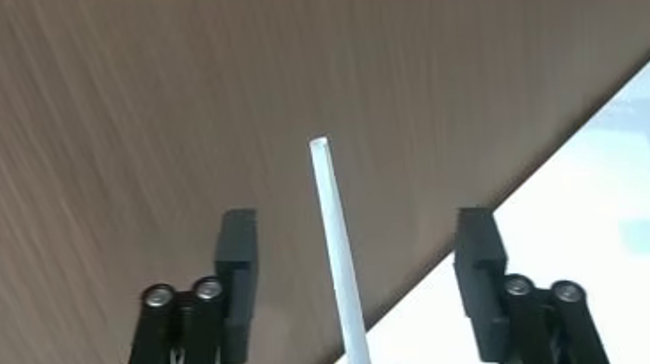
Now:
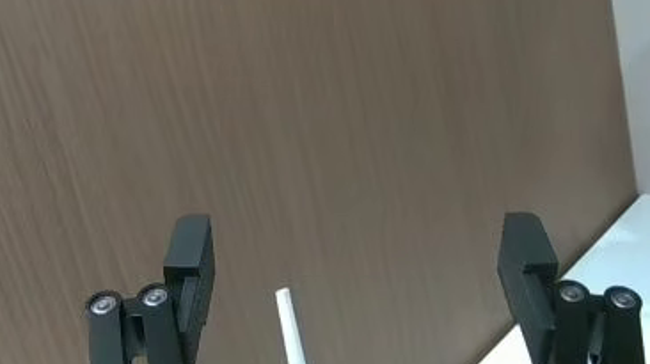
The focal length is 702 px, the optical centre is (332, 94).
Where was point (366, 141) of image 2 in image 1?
out of view
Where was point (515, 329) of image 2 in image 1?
[562, 155]
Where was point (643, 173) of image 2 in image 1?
out of view
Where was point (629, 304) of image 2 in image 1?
on the gripper
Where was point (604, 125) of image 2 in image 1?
out of view
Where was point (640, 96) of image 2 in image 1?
out of view
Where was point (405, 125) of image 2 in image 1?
out of view
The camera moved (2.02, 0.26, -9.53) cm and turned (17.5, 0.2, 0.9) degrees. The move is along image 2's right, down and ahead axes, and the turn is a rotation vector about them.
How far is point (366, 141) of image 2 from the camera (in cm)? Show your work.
Match in image 1: out of view, so can't triangulate
Depth by eye ≈ 46.5 cm
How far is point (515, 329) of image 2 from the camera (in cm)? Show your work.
Match in image 1: (562, 155)
Lens distortion: small
Without the rotation = (562, 155) rotated by (-17.5, -0.2, -0.9) degrees = (580, 380)
Parallax in x = 580 − 515 = 65 px
Pixels from centre = 580 − 332 = 248 px
Depth = (focal length × move right − pixels from centre × move ahead) ÷ parallax = (702 × 2.02 − 248 × (-9.53)) ÷ 65 = (1418.04 − (-2363.44)) ÷ 65 = 3781.48 ÷ 65 = 58.2 cm
